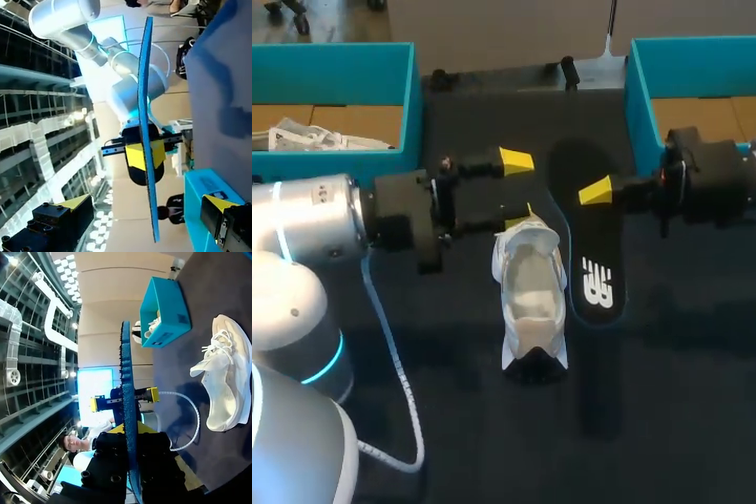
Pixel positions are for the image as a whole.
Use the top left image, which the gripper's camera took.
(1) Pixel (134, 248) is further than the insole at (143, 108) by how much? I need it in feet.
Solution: 5
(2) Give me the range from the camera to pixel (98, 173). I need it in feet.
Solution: 24
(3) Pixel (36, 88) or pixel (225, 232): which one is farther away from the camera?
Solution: pixel (36, 88)
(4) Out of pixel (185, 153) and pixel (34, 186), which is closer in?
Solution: pixel (185, 153)
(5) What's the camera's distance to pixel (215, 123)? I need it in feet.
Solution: 2
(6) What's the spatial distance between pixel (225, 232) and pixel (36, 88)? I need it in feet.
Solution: 22
